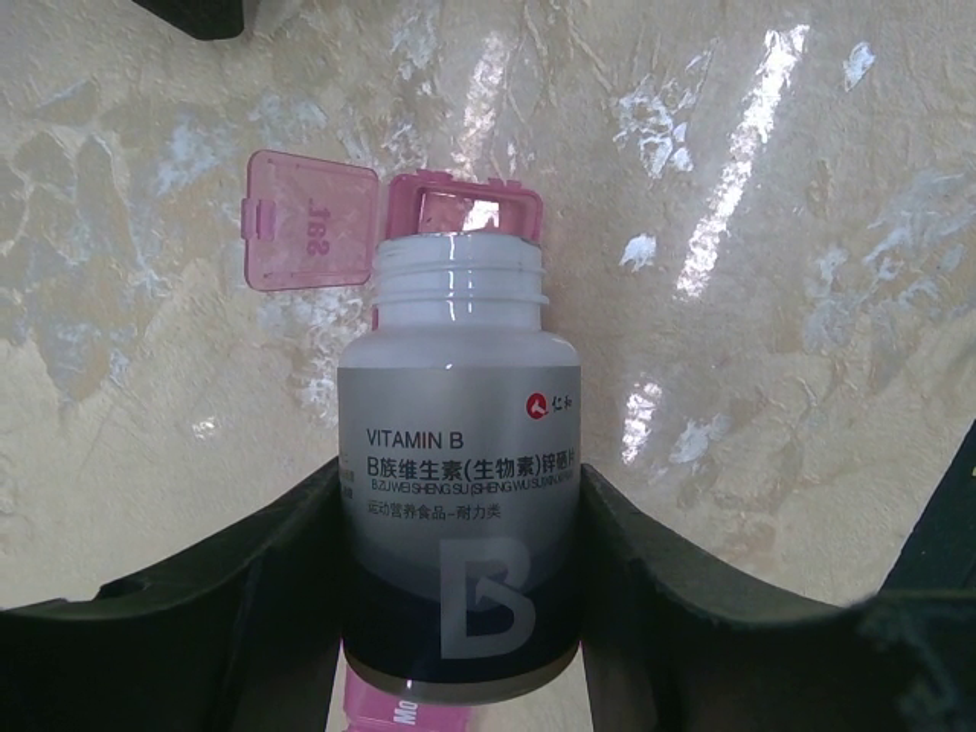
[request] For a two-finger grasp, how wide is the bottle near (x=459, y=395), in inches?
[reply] 1.8 in
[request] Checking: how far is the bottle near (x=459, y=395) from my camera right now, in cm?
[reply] 10.4 cm
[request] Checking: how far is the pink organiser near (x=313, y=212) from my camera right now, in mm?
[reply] 127 mm
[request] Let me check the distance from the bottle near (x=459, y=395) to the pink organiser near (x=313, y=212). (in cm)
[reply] 5.6 cm
